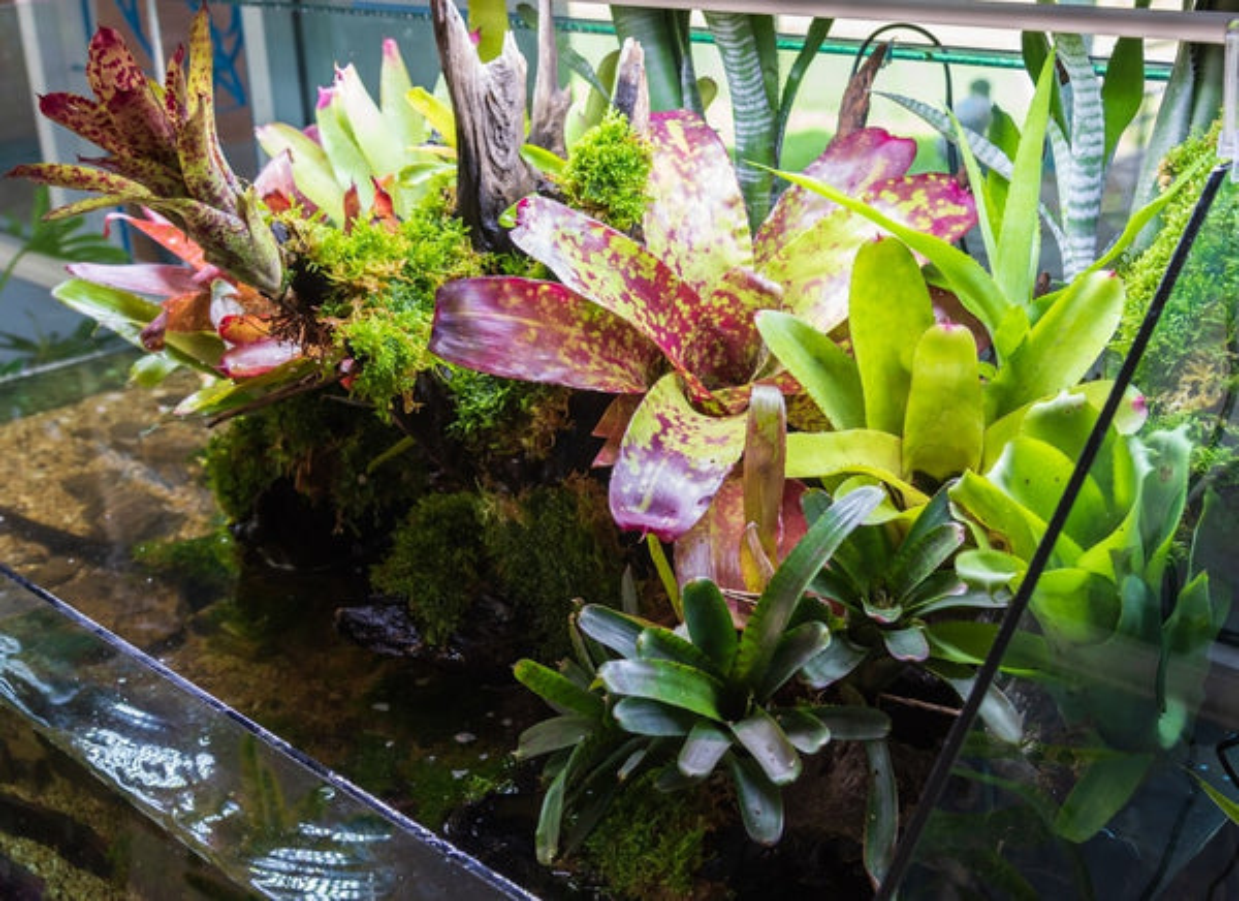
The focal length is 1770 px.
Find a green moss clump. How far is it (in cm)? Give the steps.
Position in the image: (504, 558)
Opposite edges: (370, 571), (620, 548)
Size in the image = √((620 - 370)² + (571 - 548)²) = 251 px
Real size ≈ 15.5 cm
Depth = focal length × real size / size in the image = 1770 × 15.5 / 251 = 109.3 cm
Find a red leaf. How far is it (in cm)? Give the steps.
Position in the image: (539, 335)
Opposite edges: (436, 311), (659, 362)
Size in the image = √((659 - 436)² + (362 - 311)²) = 229 px
Real size ≈ 12.6 cm
Depth = focal length × real size / size in the image = 1770 × 12.6 / 229 = 97.4 cm
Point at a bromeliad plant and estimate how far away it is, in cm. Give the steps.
Position in the image: (682, 302)
Opposite edges: (492, 373), (913, 153)
Size in the image = √((913 - 492)² + (373 - 153)²) = 475 px
Real size ≈ 26.9 cm
Depth = focal length × real size / size in the image = 1770 × 26.9 / 475 = 100.2 cm
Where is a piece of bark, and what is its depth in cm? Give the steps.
Position in the image: (860, 94)
Opposite edges: (839, 139), (880, 44)
Size in the image = √((880 - 839)² + (139 - 44)²) = 103 px
Real size ≈ 6.7 cm
Depth = focal length × real size / size in the image = 1770 × 6.7 / 103 = 115.1 cm
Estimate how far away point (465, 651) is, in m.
1.096
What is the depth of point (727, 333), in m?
1.020
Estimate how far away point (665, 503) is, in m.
0.912
